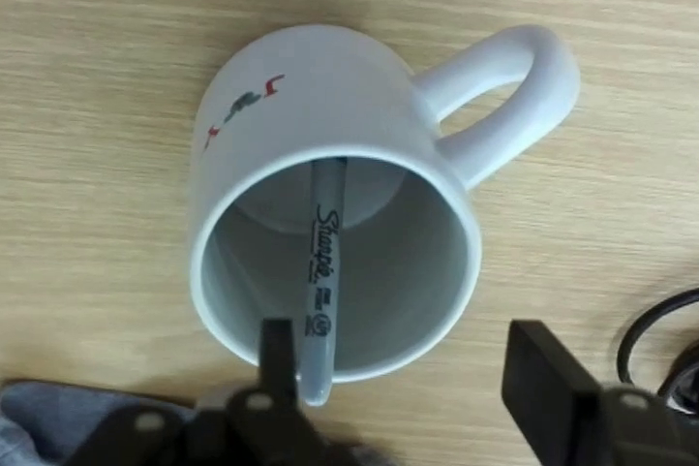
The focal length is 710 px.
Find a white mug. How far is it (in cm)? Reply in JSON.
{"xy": [317, 96], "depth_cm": 21.9}
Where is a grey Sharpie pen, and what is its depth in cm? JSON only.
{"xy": [317, 353], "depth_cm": 23.6}
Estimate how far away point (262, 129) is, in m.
0.214
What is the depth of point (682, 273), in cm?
34.6
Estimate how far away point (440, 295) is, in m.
0.239
